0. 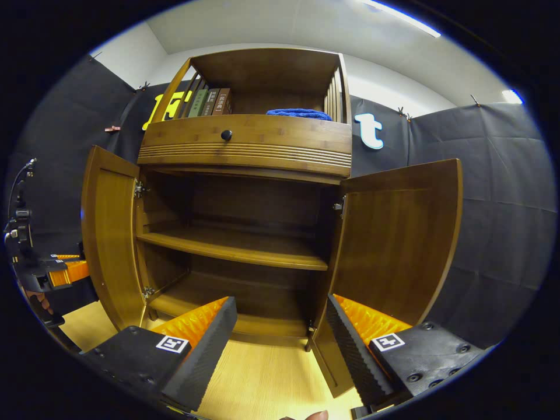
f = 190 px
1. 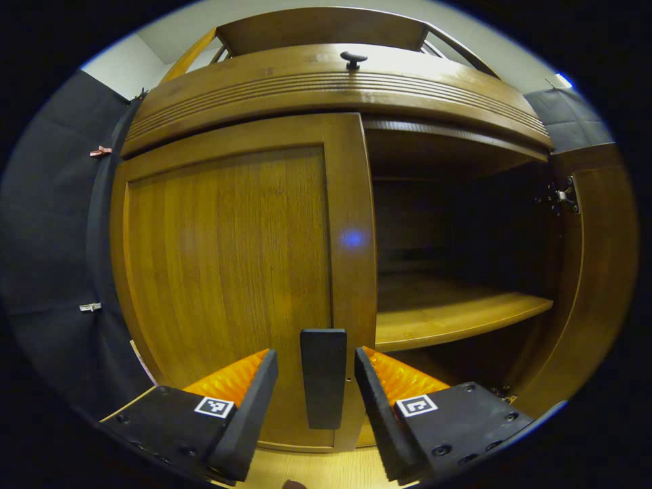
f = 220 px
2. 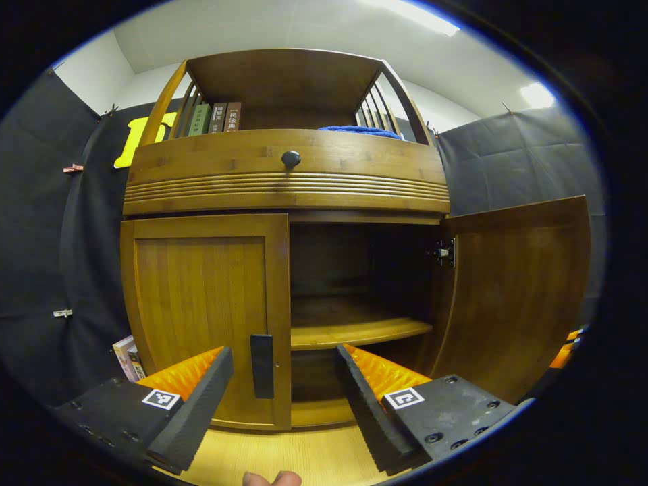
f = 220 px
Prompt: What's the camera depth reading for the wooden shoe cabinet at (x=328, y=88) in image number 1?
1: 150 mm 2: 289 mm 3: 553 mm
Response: 1

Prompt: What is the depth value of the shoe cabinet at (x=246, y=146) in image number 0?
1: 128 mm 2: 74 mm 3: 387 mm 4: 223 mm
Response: 3

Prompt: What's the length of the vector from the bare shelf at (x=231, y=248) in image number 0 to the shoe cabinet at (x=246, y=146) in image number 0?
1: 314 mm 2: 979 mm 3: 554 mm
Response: 1

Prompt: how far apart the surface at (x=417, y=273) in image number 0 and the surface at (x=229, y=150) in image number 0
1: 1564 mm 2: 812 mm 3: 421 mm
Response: 3

